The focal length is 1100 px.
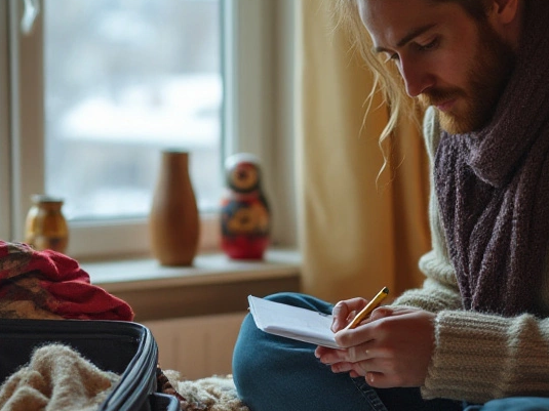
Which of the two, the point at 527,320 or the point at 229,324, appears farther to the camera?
the point at 229,324

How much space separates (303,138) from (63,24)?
2.01ft

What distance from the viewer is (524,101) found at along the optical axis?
142 centimetres

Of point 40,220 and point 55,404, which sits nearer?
point 55,404

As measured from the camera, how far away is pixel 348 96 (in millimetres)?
2457

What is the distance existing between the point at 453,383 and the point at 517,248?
9.0 inches

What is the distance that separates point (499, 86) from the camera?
1483 millimetres

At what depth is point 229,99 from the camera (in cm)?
274

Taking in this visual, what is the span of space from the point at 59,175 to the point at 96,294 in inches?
35.3

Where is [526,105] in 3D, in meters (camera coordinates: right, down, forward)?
(0.32, -0.13, 1.42)

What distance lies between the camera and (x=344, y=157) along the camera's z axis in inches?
97.4

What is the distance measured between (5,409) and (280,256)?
1.45 meters

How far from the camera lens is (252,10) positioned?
2708 millimetres

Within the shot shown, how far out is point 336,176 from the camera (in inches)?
98.3

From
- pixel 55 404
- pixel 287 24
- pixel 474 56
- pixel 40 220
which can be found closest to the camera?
pixel 55 404

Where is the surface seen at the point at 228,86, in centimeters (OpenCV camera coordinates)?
(-12, -30, 274)

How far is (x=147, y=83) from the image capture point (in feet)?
8.61

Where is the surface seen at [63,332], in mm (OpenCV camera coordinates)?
(-302, 182, 1559)

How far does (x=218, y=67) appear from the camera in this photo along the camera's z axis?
2.72m

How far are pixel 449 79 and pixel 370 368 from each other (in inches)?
15.7

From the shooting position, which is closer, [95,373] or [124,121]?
[95,373]

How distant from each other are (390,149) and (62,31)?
797 millimetres

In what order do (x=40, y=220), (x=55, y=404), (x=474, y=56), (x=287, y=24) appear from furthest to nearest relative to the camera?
(x=287, y=24) → (x=40, y=220) → (x=474, y=56) → (x=55, y=404)
